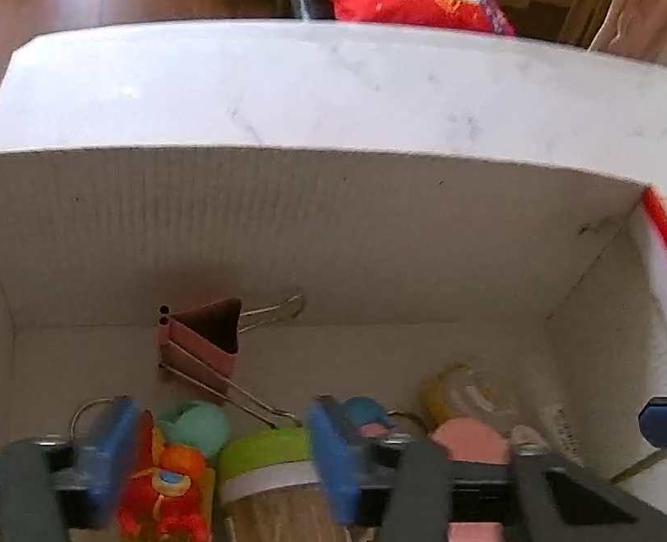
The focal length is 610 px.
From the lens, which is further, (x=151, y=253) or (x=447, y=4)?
(x=447, y=4)

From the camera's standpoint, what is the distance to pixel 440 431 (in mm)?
225

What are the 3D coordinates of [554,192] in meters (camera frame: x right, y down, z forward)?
(0.095, -0.032, 0.247)

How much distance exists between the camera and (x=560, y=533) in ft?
0.234

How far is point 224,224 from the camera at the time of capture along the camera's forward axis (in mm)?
227

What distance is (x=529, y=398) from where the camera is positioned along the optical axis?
29.7 centimetres

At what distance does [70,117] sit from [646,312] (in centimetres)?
33.5

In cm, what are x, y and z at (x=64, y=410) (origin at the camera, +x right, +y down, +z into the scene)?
(-11.3, 6.1, 23.8)

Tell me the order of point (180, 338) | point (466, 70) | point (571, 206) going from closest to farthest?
point (180, 338)
point (571, 206)
point (466, 70)

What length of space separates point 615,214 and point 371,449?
0.207 meters

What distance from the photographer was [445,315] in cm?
30.5

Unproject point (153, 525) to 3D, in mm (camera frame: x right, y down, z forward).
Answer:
(-56, 84, 183)

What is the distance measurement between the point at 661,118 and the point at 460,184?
0.406 m

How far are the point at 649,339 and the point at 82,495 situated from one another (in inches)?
9.48

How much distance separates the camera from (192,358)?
23.2 centimetres

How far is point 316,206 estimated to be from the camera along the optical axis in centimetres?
22.9

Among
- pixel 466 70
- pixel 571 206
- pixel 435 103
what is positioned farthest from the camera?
pixel 466 70

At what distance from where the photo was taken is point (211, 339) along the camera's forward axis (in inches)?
9.14

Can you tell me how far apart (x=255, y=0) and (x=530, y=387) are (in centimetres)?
182.5

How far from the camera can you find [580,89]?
19.71 inches

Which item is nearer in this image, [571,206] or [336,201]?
[336,201]

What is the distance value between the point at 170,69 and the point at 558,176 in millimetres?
269

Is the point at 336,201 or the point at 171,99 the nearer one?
the point at 336,201
